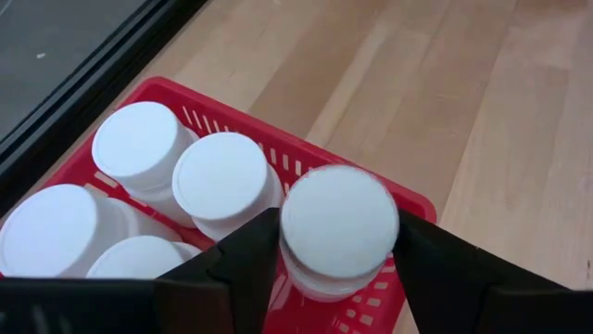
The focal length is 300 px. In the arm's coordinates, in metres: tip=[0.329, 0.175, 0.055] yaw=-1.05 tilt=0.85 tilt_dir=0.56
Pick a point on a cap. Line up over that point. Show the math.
Cap: at (339, 221)
Where the gripper would land: (327, 222)
Error right in the image ≈ 0.003 m
Error up in the image ≈ -0.007 m
Image right, in the arm's axes = (cos(yaw), sin(yaw)) = (cos(-1.05), sin(-1.05)) = (0.498, -0.867)
Image up, in the arm's axes = (-sin(yaw), cos(yaw)) = (0.867, 0.498)
Move = error right × image right + error up × image up = 0.003 × (0.498, -0.867) + (-0.007) × (0.867, 0.498) = (-0.005, -0.006) m
Target = tip + move = (0.329, 0.175) + (-0.005, -0.006) = (0.324, 0.169) m
Distance to move = √((-0.005)² + (-0.006)²) = 0.008 m
Already lined up (within 0.02 m)? 0.008 < 0.02, so yes
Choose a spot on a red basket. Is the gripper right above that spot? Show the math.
Red basket: at (306, 159)
Where the gripper would land: (327, 222)
Error right in the image ≈ -0.007 m
Error up in the image ≈ 0.030 m
Image right, in the arm's axes = (cos(yaw), sin(yaw)) = (cos(-1.05), sin(-1.05)) = (0.498, -0.867)
Image up, in the arm's axes = (-sin(yaw), cos(yaw)) = (0.867, 0.498)
Move = error right × image right + error up × image up = -0.007 × (0.498, -0.867) + 0.030 × (0.867, 0.498) = (0.023, 0.021) m
Target = tip + move = (0.329, 0.175) + (0.023, 0.021) = (0.352, 0.196) m
Distance to move = √(0.023² + 0.021²) = 0.031 m
Lined up (within 0.02 m)? 0.031 ≥ 0.02, so no
